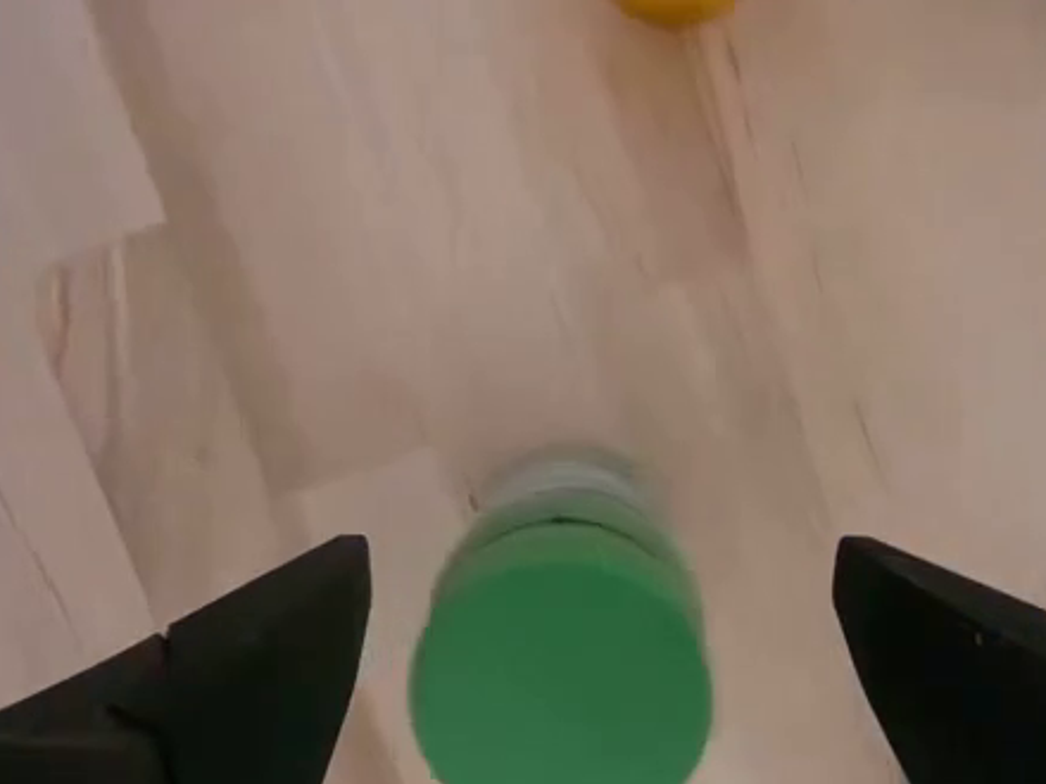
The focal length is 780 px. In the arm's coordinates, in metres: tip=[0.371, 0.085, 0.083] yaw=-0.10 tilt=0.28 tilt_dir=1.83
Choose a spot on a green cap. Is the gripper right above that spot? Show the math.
Green cap: pixel (562, 678)
Going straight down, the gripper lands at: (613, 564)
Offset right in the picture ≈ -0.007 m
Offset up in the picture ≈ -0.014 m
Picture right, in the arm's axes = (cos(yaw), sin(yaw)) = (cos(-0.10), sin(-0.10)) = (0.995, -0.100)
Picture up, in the arm's axes = (-sin(yaw), cos(yaw)) = (0.100, 0.995)
Move = offset right · picture right + offset up · picture up = -0.007 · (0.995, -0.100) + (-0.014) · (0.100, 0.995) = (-0.008, -0.013) m
Goal = tip + move = (0.371, 0.085) + (-0.008, -0.013) = (0.363, 0.072) m
Distance to move = √((-0.008)² + (-0.013)²) = 0.015 m
Lined up (within 0.02 m)? 0.015 < 0.02, so yes
